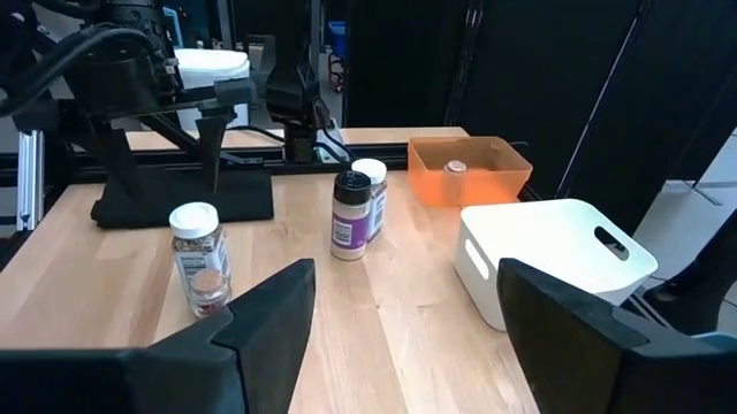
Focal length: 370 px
From fingertips to the purple label, what's the distance in centimeters? Answer in a sentence.
The straight-line distance between the gripper tips and the purple label is 35.6 cm.
